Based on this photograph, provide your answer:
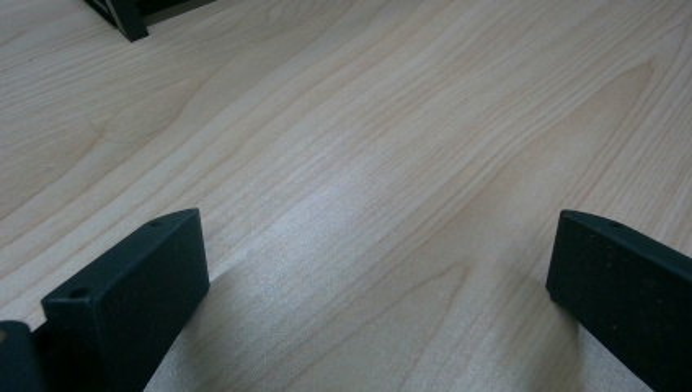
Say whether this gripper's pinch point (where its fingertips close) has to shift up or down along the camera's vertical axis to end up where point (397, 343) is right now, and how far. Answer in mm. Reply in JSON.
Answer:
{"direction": "down", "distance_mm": 25}

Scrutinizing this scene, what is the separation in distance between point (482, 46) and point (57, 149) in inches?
6.13

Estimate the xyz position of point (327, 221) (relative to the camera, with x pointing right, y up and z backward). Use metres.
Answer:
(-0.005, -0.007, -0.095)

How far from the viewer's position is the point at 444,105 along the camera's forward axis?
0.123 m

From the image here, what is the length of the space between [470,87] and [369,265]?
81 mm

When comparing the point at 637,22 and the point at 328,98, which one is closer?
the point at 328,98

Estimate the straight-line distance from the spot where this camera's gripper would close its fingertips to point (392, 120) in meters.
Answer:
0.034

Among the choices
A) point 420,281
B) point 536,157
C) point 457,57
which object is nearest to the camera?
point 420,281

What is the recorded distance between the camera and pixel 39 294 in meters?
0.080

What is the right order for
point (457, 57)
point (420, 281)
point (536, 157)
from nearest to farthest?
point (420, 281) < point (536, 157) < point (457, 57)

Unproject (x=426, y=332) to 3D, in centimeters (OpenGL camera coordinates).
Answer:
(1.8, -3.1, -8.0)

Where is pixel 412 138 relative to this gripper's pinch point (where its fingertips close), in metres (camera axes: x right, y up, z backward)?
(0.012, 0.026, 0.000)

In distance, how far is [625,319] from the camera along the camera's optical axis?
0.201ft

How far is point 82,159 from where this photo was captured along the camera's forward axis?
10.4 cm

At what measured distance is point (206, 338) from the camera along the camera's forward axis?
77mm

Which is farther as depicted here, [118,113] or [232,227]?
[118,113]

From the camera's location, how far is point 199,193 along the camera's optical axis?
98 mm

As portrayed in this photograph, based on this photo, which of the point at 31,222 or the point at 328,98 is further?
the point at 328,98

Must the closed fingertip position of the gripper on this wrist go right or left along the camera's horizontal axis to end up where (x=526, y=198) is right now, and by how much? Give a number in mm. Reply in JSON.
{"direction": "right", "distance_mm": 42}

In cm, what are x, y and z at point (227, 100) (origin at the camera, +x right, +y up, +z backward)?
(-4.1, 3.3, -12.1)

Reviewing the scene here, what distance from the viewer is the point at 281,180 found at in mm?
102

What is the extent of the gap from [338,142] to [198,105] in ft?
0.165

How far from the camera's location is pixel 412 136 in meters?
0.114

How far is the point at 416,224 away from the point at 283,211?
3.6cm

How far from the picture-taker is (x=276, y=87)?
126mm

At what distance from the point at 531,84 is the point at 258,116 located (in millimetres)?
101

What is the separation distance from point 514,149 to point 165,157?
10.8 cm
